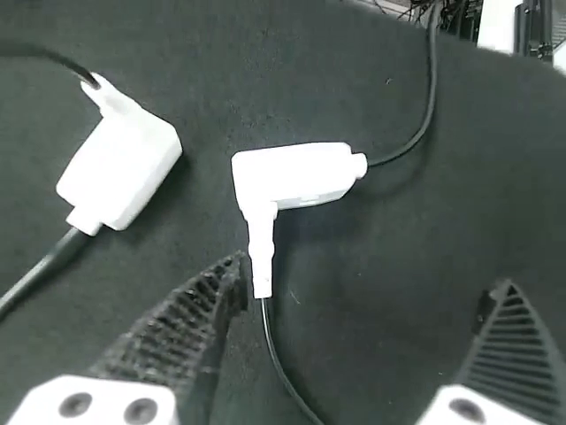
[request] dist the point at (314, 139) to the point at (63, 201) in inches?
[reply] Approximately 4.4 inches
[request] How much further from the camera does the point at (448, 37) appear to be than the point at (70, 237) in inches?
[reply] Approximately 1.3 inches
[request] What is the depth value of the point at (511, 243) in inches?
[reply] Approximately 6.9 inches
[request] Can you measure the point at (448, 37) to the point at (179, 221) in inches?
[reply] Approximately 6.2 inches
